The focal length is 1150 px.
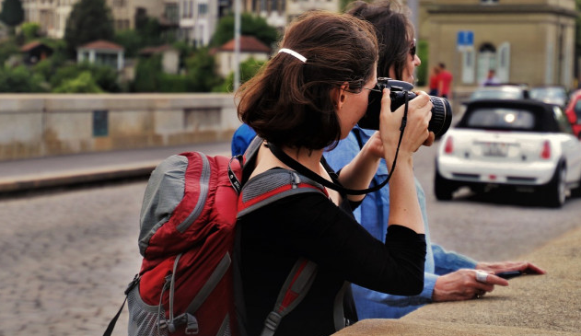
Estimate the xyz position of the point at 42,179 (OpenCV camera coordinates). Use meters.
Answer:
(-3.42, 0.15, 15.88)

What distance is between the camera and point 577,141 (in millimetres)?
16576

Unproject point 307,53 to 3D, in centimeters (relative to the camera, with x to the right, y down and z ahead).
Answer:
(4, -27, 267)

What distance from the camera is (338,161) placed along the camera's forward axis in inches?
143

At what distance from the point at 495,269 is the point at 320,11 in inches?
64.1

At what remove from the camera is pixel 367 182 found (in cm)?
317

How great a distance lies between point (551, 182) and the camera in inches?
602

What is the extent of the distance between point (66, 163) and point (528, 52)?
181 ft

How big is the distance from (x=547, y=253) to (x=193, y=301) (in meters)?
3.46

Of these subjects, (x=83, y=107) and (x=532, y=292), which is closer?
(x=532, y=292)

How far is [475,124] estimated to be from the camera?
15.9 metres

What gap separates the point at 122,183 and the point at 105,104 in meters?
3.38

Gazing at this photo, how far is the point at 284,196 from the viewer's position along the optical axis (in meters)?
2.62

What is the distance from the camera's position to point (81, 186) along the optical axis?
55.2ft

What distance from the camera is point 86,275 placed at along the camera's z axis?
8.92 metres

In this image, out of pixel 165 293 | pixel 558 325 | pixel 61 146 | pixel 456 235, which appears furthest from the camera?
pixel 61 146

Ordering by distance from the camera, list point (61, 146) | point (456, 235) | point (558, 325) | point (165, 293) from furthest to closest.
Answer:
point (61, 146)
point (456, 235)
point (558, 325)
point (165, 293)

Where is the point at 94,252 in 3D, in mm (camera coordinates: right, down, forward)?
(-1742, 752, 10215)

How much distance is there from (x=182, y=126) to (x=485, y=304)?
769 inches

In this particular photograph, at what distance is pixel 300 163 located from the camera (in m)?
2.74

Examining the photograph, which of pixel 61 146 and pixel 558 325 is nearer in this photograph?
pixel 558 325

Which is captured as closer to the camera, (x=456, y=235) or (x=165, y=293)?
(x=165, y=293)

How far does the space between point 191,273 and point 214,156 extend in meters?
0.40
